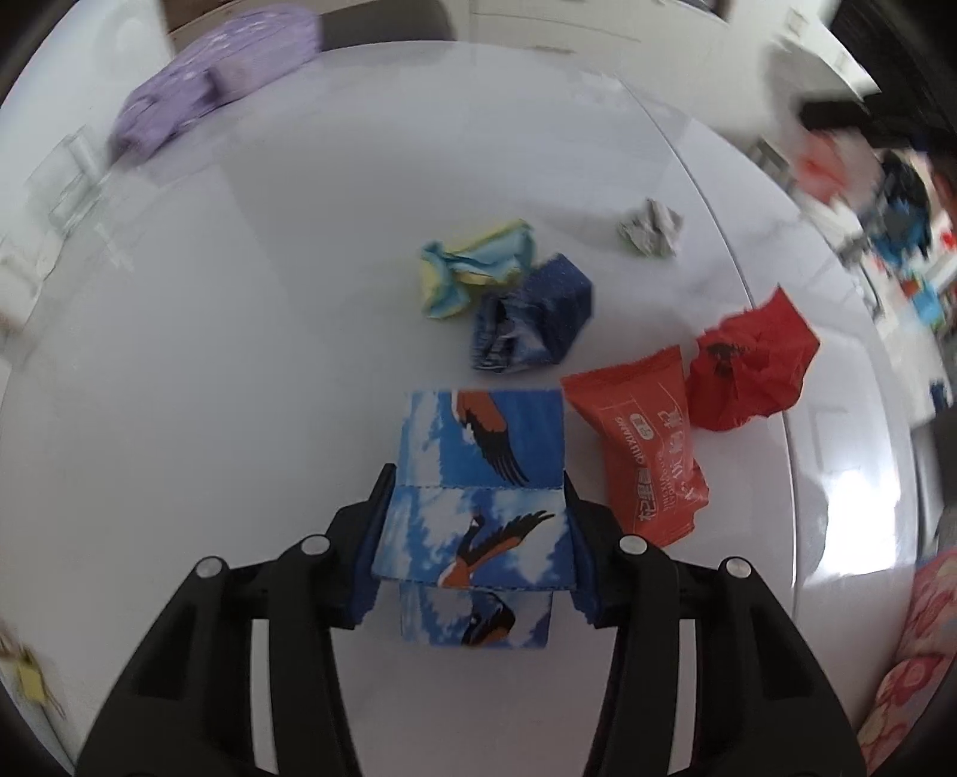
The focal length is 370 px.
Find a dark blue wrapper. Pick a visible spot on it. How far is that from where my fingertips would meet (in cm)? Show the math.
Where the fingertips would meet: pixel (472, 486), depth: about 13.1 cm
Dark blue wrapper: pixel (532, 316), depth: about 14.0 cm
Ahead = object depth - fingertip depth = 14.0 - 13.1 = 0.9 cm
Right of the fingertips: about 2.3 cm
Down from the fingertips: about -6.3 cm
Straight-line distance = sqrt(ahead^2 + right^2 + down^2) = sqrt(0.9^2 + 2.3^2 + (-6.3)^2) = 6.8 cm
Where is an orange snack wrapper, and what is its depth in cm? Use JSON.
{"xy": [643, 453], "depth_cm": 11.8}
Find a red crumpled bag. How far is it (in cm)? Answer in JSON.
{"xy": [747, 371], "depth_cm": 11.5}
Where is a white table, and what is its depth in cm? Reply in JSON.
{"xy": [238, 358], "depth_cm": 15.5}
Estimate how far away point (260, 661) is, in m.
0.102
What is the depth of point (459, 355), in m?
0.159
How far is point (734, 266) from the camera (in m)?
0.196
